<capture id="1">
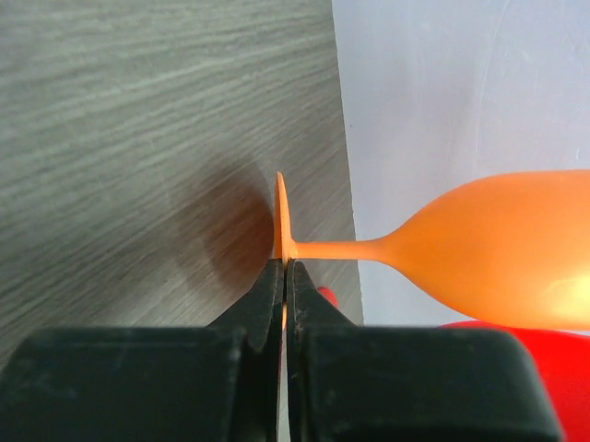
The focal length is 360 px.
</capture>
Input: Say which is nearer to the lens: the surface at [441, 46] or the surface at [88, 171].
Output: The surface at [88, 171].
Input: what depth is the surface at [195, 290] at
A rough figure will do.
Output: About 16 cm.
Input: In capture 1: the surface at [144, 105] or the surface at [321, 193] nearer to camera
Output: The surface at [144, 105].
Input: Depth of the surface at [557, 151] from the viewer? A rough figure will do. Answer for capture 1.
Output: About 26 cm.
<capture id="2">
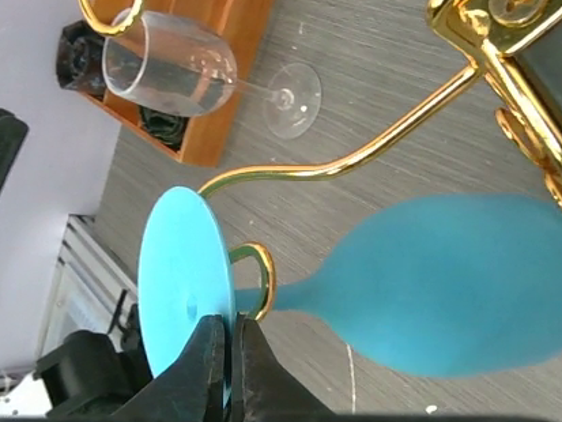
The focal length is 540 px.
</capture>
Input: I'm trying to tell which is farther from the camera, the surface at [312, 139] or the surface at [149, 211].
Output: The surface at [149, 211].
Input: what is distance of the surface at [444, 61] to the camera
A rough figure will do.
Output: About 41 cm.
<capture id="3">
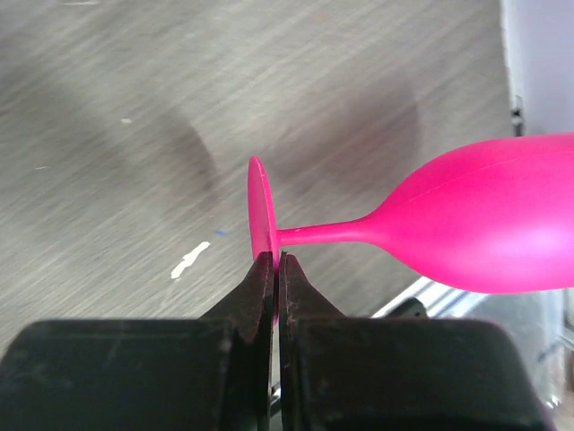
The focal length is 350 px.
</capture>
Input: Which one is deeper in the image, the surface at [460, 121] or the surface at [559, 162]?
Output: The surface at [460, 121].
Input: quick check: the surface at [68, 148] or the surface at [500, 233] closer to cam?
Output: The surface at [500, 233].
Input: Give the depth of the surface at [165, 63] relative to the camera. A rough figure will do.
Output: About 18 cm.
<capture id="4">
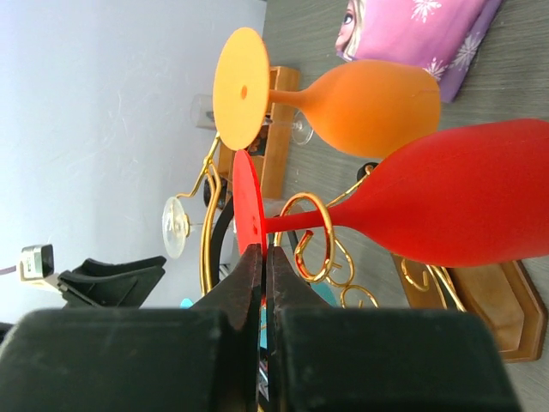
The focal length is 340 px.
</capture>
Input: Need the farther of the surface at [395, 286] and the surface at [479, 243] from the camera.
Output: The surface at [395, 286].
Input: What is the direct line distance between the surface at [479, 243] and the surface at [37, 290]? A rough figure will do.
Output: About 92 cm.
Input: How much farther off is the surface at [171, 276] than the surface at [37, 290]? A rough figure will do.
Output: About 16 cm.
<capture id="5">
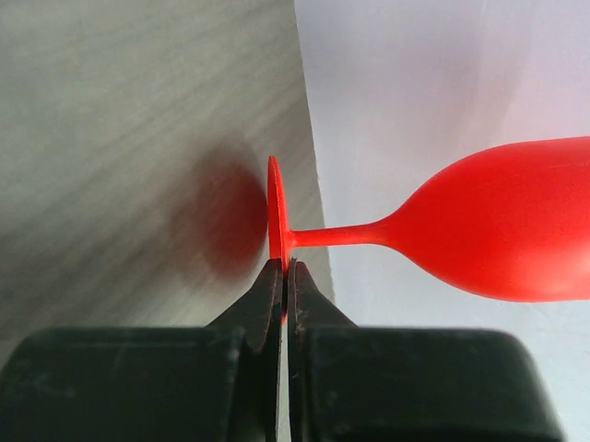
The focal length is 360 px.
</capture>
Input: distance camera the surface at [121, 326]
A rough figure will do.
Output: About 13 cm.
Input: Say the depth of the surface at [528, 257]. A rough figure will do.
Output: About 13 cm.
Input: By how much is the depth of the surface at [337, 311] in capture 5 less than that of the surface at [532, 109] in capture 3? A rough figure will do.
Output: 25 cm.
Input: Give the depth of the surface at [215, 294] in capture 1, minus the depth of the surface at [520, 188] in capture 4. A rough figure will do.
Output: 4 cm.
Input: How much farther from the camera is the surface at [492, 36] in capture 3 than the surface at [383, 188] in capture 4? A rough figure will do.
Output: 11 cm.
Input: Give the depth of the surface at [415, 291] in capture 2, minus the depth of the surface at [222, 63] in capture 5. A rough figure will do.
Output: 3 cm.
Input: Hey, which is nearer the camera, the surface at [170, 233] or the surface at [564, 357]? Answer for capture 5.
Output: The surface at [170, 233].
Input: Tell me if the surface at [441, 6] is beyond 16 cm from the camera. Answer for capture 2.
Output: Nope.
